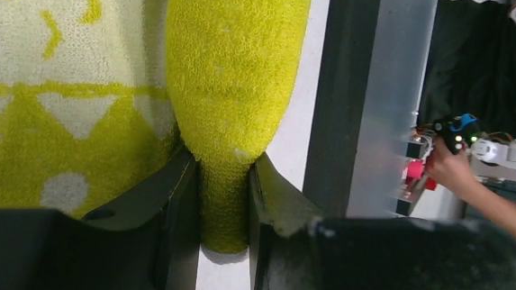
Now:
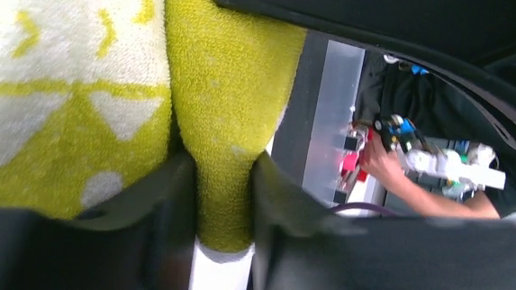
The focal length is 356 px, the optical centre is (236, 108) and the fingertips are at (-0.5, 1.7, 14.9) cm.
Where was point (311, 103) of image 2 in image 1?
[355, 115]
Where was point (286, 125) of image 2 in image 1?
[323, 138]
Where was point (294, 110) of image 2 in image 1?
[333, 126]
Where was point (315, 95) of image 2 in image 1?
[359, 106]
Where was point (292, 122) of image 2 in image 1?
[330, 136]
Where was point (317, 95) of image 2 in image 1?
[362, 106]
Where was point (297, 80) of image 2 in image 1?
[332, 95]
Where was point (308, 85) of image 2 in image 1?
[348, 99]
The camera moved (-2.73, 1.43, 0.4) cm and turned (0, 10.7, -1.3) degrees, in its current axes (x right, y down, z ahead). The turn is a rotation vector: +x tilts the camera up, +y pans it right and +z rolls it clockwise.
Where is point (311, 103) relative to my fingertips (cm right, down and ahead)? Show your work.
In image 1: (355, 115)
Lens distortion: small
Without the rotation = (355, 115) rotated by (0, -10.7, 1.3) degrees = (284, 117)
Shift in x = 284 - 311 = -27 px
Pixels from centre = 284 - 236 = 48 px
Depth = (focal length * move right - pixels from centre * move ahead) / shift = (356 * (-2.73) - 48 * 0.4) / (-27) = (-971.88 - 19.2) / (-27) = -991.08 / (-27) = 36.7 cm
Right of the camera = (x - centre x) * depth / focal length = (311 - 236) * 36.7 / 356 = 7.7 cm
Down from the camera = (y - centre y) * depth / focal length = (103 - 108) * 36.7 / 356 = -0.5 cm
Offset = (right, down, depth) - fingertips = (7.7, -0.5, 36.7) - (-0.5, 1.7, 14.9) = (8.2, -2.2, 21.8) cm
Would the fingertips close on that exact spot? no
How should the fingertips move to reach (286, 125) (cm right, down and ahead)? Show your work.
In image 1: (323, 138)
Lens distortion: small
Without the rotation = (323, 138) rotated by (0, -10.7, 1.3) degrees = (254, 138)
Shift in x = 254 - 286 = -32 px
Pixels from centre = 254 - 236 = 18 px
Depth = (focal length * move right - pixels from centre * move ahead) / shift = (356 * (-2.73) - 18 * 0.4) / (-32) = (-971.88 - 7.2) / (-32) = -979.08 / (-32) = 30.6 cm
Right of the camera = (x - centre x) * depth / focal length = (286 - 236) * 30.6 / 356 = 4.3 cm
Down from the camera = (y - centre y) * depth / focal length = (125 - 108) * 30.6 / 356 = 1.5 cm
Offset = (right, down, depth) - fingertips = (4.3, 1.5, 30.6) - (-0.5, 1.7, 14.9) = (4.8, -0.2, 15.7) cm
Would the fingertips close on that exact spot? no
